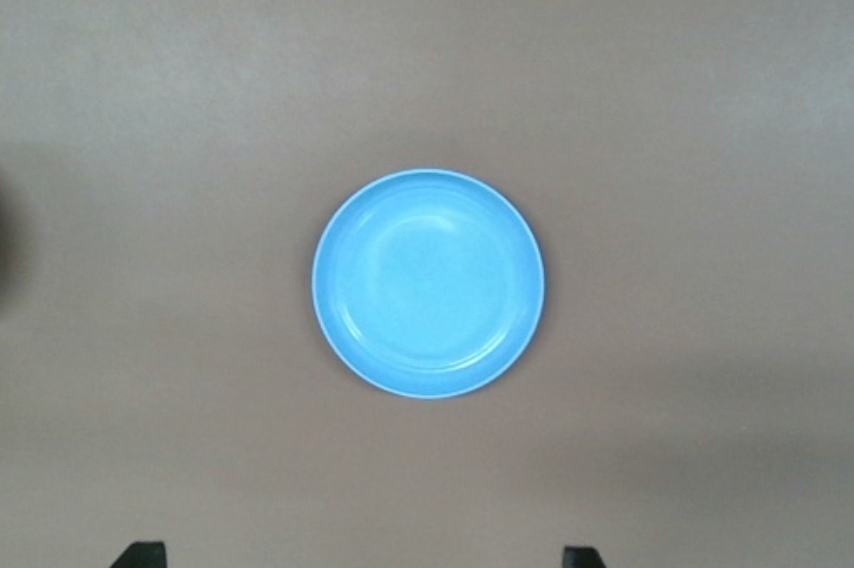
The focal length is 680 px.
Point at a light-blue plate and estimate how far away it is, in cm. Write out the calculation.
Location: (429, 265)
Edges: (312, 284), (542, 284)
Apparent span = 542 − 312 = 230 px
Physical span ≈ 19.9 cm
Distance from the camera = focal length × physical span ÷ apparent span = 680 × 19.9 ÷ 230 = 58.8 cm
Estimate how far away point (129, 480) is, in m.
0.664
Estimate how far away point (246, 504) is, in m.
0.660
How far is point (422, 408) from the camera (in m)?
0.626
